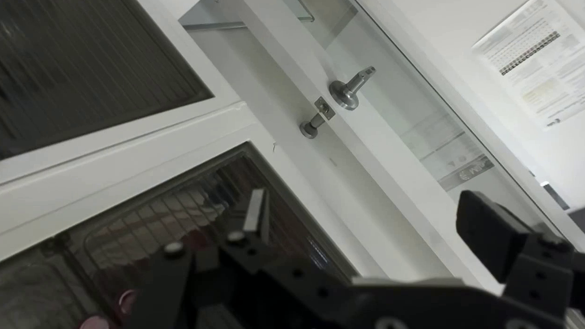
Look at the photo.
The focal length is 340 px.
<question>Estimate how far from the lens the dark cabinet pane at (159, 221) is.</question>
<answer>28.5 centimeters</answer>
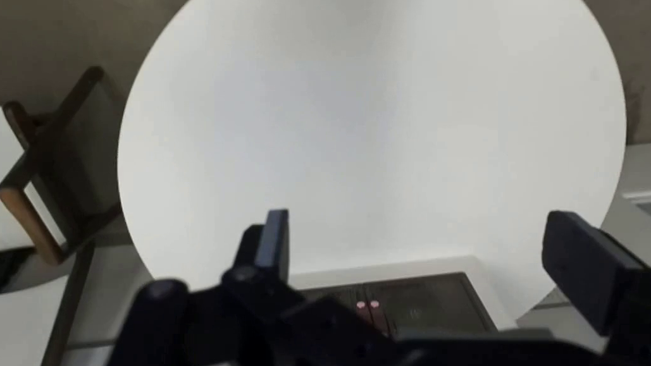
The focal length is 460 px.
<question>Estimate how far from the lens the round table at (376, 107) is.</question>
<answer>79.1 centimeters</answer>
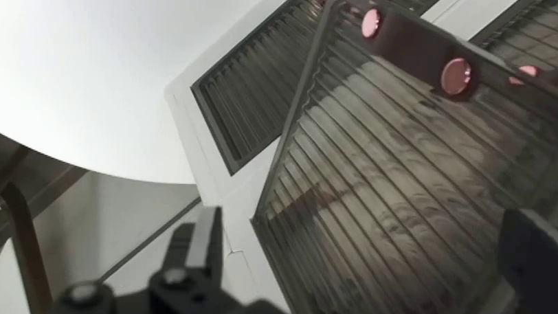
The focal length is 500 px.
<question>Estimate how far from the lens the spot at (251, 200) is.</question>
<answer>42.5 centimeters</answer>
